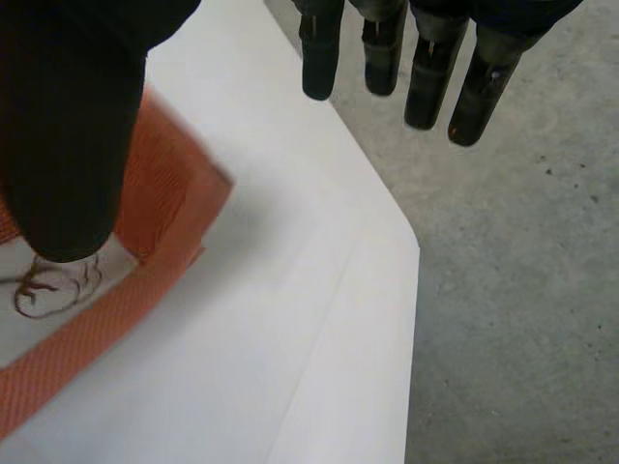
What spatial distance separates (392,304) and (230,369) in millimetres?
255

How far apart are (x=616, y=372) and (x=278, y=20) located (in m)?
0.797

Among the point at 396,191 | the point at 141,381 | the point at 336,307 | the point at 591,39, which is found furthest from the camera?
the point at 396,191

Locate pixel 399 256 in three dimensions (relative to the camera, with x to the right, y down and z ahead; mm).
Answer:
(126, 37, 514)

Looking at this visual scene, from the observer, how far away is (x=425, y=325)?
28.26 inches

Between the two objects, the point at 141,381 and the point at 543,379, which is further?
the point at 543,379

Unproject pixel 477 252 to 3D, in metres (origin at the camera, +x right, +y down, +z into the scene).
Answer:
(0.281, 0.039, 0.624)

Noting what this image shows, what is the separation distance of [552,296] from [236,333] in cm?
59.9

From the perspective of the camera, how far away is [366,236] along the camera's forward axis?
45.1cm

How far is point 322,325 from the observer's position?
0.291 m

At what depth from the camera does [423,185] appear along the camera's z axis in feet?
1.977

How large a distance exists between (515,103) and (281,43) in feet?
1.094

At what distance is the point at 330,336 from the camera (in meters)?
0.292

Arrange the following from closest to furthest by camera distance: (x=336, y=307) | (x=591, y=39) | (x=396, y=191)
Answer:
(x=336, y=307)
(x=591, y=39)
(x=396, y=191)

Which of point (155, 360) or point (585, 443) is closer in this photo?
point (155, 360)

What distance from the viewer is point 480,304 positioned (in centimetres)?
66.3

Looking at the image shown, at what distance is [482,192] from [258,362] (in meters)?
0.485

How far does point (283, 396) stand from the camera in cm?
22.6

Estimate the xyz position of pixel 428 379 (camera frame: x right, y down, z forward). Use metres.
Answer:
(0.250, 0.306, 0.770)

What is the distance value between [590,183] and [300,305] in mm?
493

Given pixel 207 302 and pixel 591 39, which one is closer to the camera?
pixel 207 302

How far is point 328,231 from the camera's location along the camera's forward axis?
1.237 feet

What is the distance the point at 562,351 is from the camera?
655 mm
